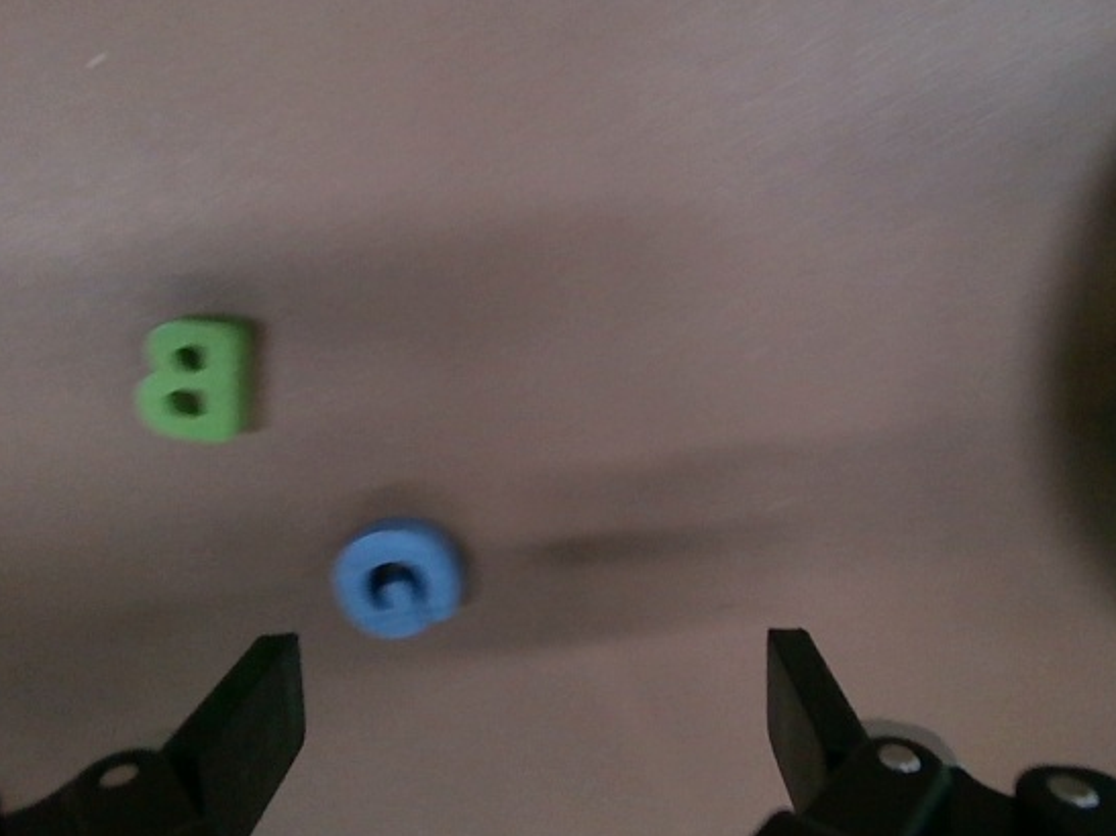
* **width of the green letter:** 2.6 cm
